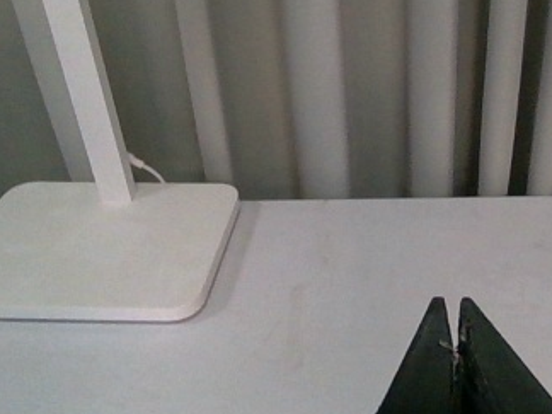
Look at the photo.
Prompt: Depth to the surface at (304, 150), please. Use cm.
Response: 63.4

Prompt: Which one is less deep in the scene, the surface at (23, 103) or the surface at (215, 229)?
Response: surface at (215, 229)

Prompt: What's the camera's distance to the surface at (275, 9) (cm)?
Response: 57.3

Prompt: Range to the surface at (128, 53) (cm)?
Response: 62.3

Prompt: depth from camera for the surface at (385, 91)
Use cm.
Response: 60.4

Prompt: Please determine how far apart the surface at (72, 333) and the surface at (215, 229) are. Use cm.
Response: 12.7

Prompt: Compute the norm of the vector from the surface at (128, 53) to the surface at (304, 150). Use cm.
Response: 17.9

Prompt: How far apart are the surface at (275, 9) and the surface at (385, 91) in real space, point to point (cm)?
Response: 12.2

